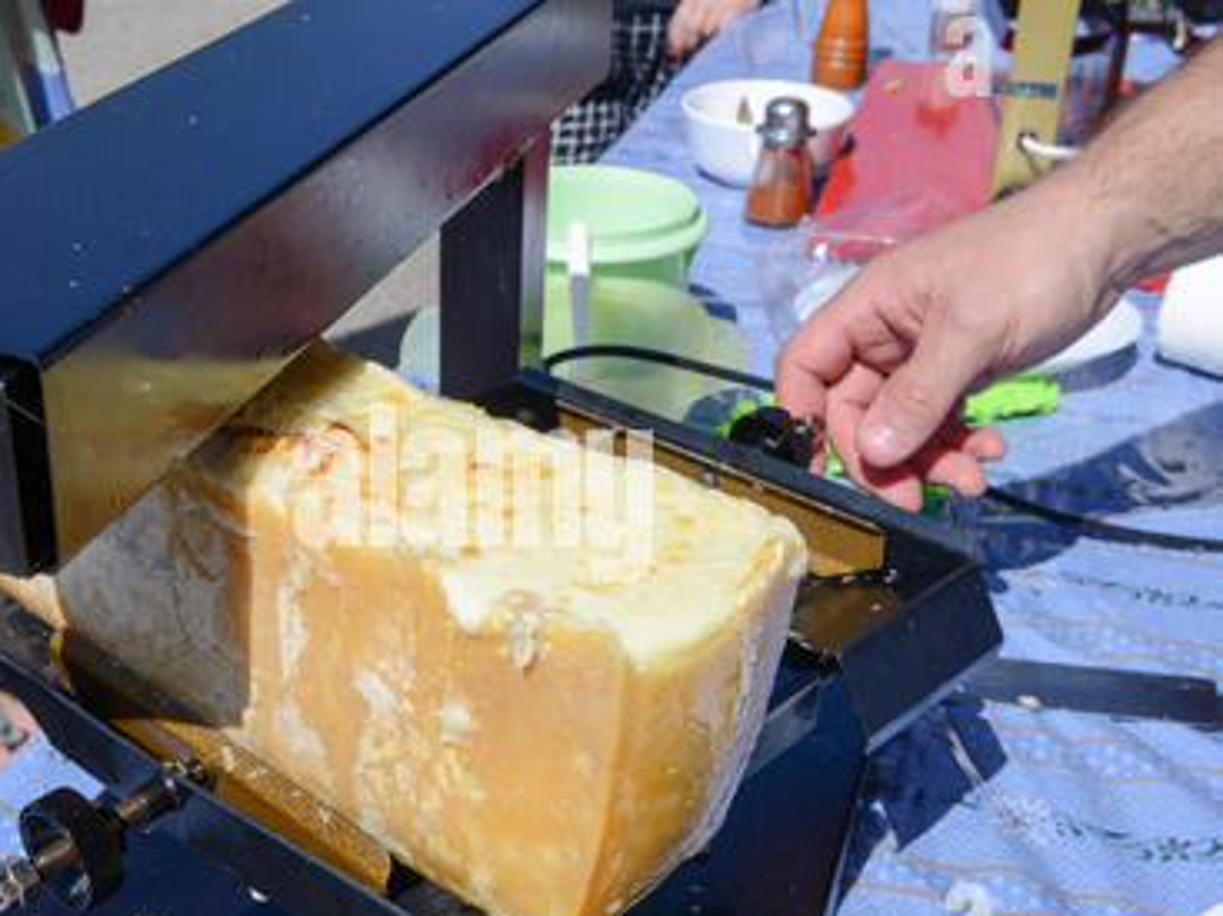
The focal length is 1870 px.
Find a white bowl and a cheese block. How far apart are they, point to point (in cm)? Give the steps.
White bowl: pixel (741, 141), depth ≈ 143.3 cm
Cheese block: pixel (454, 634), depth ≈ 76.0 cm
Difference across the image ≈ 40.2 cm
Depth difference = 143.3 - 76.0 = 67.3 cm
Straight-line distance = sqrt(difference across the image^2 + depth difference^2) = sqrt(40.2^2 + 67.3^2) = 78.4 cm
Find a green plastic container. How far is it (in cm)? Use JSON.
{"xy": [624, 221], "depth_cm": 119.8}
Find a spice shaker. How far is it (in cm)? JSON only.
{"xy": [781, 168], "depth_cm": 138.9}
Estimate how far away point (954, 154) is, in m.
1.451
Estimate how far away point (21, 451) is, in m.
0.681
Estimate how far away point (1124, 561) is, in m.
1.099
